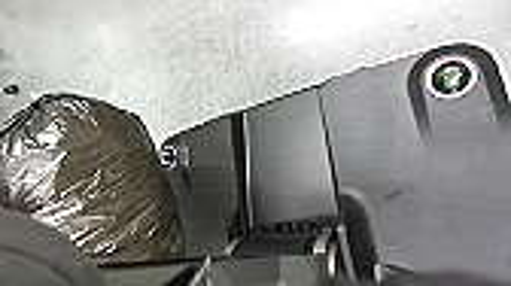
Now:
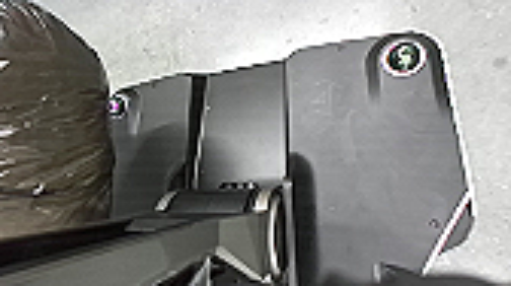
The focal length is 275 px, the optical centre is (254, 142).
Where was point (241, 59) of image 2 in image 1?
[303, 61]
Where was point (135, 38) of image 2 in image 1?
[198, 26]
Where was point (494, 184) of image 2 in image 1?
out of view
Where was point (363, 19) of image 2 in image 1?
[453, 27]
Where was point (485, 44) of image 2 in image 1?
out of view
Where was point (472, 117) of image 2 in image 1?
out of view
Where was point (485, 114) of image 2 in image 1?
out of view
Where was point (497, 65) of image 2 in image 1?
out of view
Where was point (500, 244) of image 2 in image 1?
out of view
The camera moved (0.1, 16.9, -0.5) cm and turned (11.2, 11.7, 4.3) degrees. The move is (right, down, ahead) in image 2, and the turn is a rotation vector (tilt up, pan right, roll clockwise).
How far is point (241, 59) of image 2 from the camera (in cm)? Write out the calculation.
In image 1: (303, 61)
Lens distortion: small
Without the rotation = (303, 61) rotated by (-11.2, -11.7, -4.3) degrees = (242, 117)
Parallax in y = 117 - 59 = 58 px
Pixels from centre = 117 - 142 = -25 px
Depth = (focal length * move down - pixels from centre * move ahead) / parallax = (275 * 16.9 - (-25) * (-0.5)) / 58 = (4647.5 - 12.5) / 58 = 4635 / 58 = 79.9 cm
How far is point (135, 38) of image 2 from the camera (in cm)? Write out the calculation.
In image 1: (198, 26)
Lens distortion: small
Without the rotation = (198, 26) rotated by (-11.2, -11.7, -4.3) degrees = (135, 86)
Parallax in y = 86 - 38 = 48 px
Pixels from centre = 86 - 142 = -56 px
Depth = (focal length * move down - pixels from centre * move ahead) / parallax = (275 * 16.9 - (-56) * (-0.5)) / 48 = (4647.5 - 28) / 48 = 4619.5 / 48 = 96.2 cm
